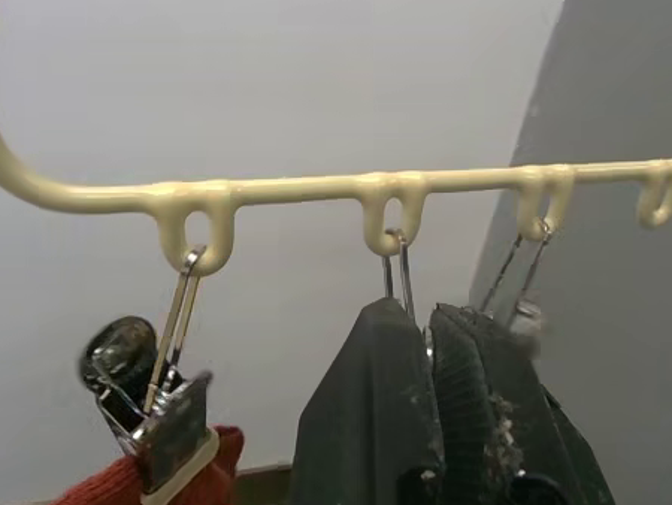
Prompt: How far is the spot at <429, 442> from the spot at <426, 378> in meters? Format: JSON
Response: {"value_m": 0.011}

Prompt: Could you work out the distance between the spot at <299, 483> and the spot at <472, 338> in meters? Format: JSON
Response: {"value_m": 0.032}

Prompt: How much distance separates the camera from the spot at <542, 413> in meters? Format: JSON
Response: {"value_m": 0.069}

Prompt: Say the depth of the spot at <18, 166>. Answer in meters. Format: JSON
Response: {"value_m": 0.111}

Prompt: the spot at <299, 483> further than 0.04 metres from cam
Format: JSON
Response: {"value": true}

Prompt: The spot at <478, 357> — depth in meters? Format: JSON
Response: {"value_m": 0.077}

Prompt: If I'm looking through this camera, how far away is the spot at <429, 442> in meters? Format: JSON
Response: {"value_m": 0.064}

